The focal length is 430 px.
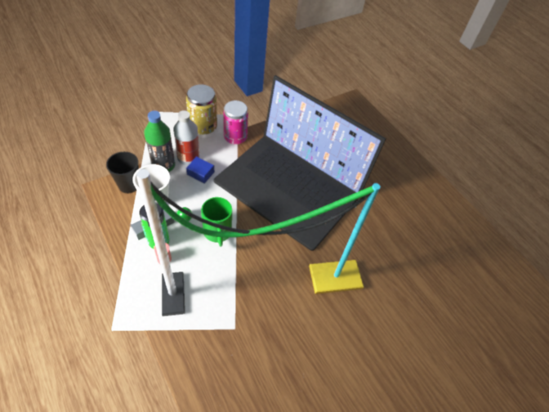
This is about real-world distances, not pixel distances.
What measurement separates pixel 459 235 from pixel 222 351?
69.5cm

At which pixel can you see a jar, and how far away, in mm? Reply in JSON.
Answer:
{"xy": [235, 122], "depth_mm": 1205}

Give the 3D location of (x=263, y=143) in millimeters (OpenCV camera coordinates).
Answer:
(-33, -185, 1280)

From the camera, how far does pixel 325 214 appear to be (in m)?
1.149

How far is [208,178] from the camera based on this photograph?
1197mm

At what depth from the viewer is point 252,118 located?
2461 mm

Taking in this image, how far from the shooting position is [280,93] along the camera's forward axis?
1.161m

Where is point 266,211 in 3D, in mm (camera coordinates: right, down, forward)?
(-20, 14, 1139)

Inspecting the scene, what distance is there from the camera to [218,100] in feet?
8.266

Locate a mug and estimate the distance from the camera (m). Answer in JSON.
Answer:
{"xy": [216, 212], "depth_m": 1.102}

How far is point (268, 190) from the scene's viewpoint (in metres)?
1.179

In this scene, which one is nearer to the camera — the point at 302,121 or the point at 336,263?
the point at 336,263

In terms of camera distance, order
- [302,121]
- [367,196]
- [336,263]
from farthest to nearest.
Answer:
[302,121] → [336,263] → [367,196]

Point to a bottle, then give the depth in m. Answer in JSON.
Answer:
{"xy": [159, 142], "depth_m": 1.100}

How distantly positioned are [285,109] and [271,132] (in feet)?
0.353

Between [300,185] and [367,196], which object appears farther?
[300,185]

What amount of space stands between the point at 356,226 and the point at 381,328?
0.286 metres

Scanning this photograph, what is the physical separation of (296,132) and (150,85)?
5.362 ft

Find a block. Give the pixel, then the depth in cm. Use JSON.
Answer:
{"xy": [200, 170], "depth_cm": 117.4}

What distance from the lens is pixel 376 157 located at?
3.556 ft

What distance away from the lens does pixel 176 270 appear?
1032 mm
